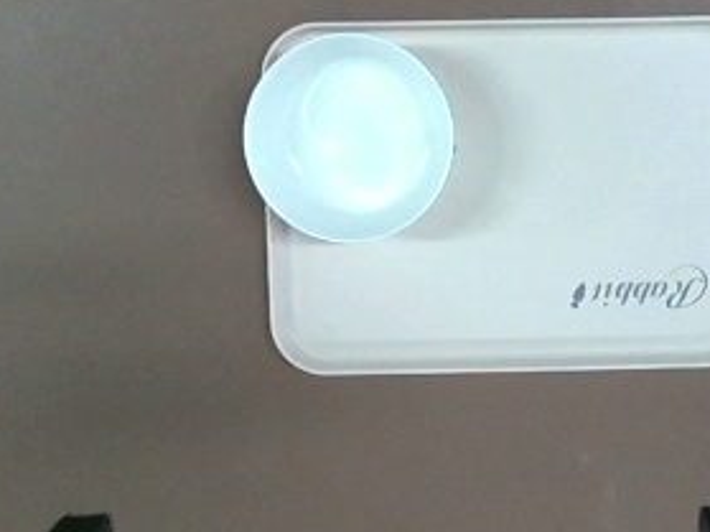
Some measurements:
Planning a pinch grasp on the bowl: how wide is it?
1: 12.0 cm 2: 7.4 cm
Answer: 1
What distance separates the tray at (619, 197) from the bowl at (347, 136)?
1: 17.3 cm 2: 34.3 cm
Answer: 1
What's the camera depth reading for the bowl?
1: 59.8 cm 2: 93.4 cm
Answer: 1
